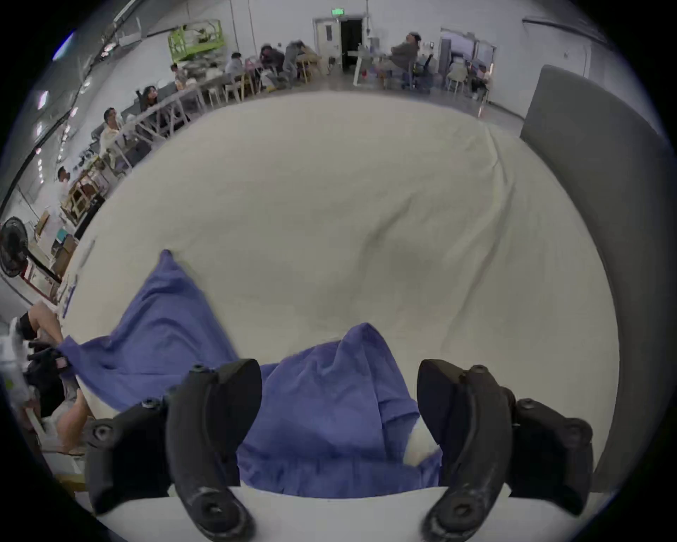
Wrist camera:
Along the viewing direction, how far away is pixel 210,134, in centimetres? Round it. About 56 cm.
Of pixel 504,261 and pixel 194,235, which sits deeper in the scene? Pixel 194,235.
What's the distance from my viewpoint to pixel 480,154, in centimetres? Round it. About 41 cm.
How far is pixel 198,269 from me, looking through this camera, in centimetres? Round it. About 25 cm.
